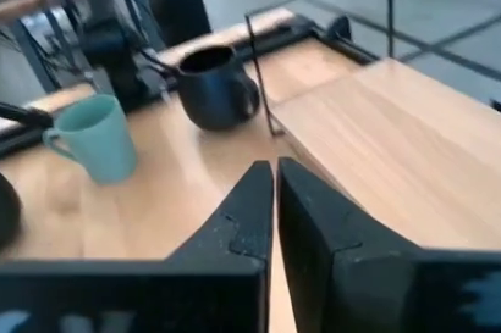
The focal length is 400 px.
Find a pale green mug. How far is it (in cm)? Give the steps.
Pixel: (113, 151)
Edges: (64, 110), (135, 162)
Apparent size = √((135 − 64)² + (162 − 110)²) = 88 px
True size ≈ 12.0 cm
Depth = focal length × true size / apparent size = 400 × 12.0 / 88 = 54.5 cm
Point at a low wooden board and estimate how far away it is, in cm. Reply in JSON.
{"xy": [462, 178], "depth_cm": 37.3}
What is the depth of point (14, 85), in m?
3.018
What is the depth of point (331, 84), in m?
0.548
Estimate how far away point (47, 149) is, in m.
0.668
